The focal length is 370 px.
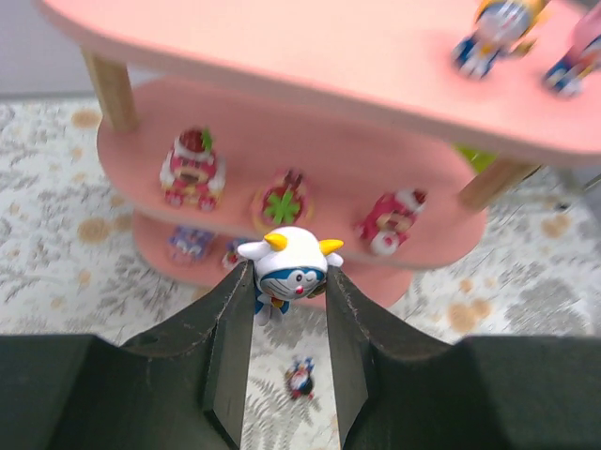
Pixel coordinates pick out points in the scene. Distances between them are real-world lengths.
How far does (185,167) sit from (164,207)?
51 mm

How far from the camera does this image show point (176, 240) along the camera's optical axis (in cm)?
43.4

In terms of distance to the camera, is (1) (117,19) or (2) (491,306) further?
(2) (491,306)

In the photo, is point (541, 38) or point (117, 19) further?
point (541, 38)

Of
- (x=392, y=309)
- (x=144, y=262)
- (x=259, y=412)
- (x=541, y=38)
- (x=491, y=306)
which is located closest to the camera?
(x=541, y=38)

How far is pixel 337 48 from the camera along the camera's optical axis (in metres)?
0.20

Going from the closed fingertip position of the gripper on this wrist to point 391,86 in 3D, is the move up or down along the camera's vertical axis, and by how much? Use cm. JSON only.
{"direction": "up", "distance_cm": 9.2}

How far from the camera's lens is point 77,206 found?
0.51 metres

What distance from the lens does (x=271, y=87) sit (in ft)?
0.60

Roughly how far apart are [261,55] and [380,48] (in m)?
0.07

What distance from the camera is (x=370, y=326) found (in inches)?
3.31

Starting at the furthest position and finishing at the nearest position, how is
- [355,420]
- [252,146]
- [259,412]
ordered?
[259,412] → [252,146] → [355,420]

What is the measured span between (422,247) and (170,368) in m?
0.33

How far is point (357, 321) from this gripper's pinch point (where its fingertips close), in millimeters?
64

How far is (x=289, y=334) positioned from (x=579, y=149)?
1.218 feet

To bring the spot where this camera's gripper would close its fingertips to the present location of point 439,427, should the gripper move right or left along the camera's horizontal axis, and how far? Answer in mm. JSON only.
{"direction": "right", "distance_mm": 18}

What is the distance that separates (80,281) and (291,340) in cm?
27.8

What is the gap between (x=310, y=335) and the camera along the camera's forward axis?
48.4cm

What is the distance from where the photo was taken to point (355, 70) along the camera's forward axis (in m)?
0.19

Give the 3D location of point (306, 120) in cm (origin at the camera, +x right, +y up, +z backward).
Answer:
(1.5, 11.6, -39.7)

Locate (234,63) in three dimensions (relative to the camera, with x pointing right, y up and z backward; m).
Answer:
(-0.028, 0.079, -0.176)

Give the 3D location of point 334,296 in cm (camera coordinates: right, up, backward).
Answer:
(1.3, -2.1, -11.4)

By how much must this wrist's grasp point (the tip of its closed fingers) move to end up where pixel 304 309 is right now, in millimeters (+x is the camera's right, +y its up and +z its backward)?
(17, -92, -350)

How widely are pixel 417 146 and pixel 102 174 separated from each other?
0.44 meters

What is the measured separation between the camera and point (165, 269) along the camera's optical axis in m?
0.46

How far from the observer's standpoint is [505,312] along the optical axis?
558mm
